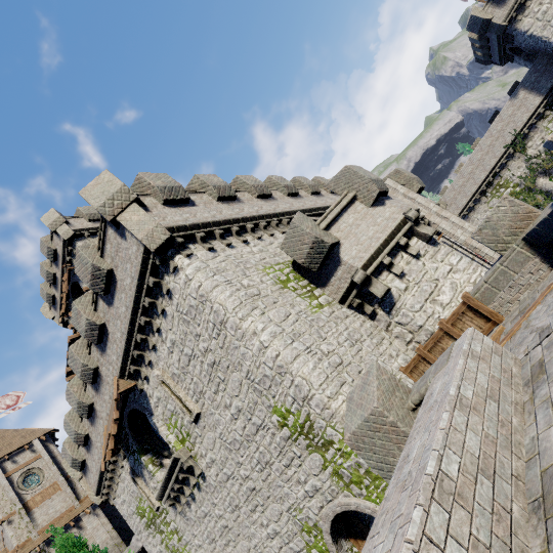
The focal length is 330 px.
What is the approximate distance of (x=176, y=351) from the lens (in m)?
12.9

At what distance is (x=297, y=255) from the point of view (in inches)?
509

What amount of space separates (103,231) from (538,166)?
3841 cm

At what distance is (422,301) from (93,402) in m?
17.4

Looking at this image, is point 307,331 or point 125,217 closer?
point 307,331

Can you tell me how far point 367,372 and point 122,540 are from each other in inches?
1524

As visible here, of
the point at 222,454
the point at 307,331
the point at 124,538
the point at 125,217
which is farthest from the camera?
the point at 124,538

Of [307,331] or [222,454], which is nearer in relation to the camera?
[307,331]

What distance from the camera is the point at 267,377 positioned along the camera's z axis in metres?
10.3

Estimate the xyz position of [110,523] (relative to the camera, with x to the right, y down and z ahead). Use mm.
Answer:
(-15532, 23162, 30836)

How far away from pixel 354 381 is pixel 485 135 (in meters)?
35.2

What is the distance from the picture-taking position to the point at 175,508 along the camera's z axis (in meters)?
16.3

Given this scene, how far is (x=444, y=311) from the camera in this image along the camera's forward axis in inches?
460

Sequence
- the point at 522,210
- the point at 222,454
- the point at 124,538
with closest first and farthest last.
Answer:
the point at 522,210, the point at 222,454, the point at 124,538

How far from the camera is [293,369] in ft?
32.0

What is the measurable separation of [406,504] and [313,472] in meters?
8.13

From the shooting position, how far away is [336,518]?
1058 centimetres

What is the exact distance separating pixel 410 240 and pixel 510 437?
391 inches

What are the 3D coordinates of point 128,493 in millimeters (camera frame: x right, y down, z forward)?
(-8647, 12704, 19307)

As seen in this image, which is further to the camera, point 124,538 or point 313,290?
point 124,538

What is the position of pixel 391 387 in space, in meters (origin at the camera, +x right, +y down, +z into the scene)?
(2.44, 2.34, 6.78)

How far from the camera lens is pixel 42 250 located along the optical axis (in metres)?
28.8

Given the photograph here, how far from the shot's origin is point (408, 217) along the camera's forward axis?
1282 centimetres
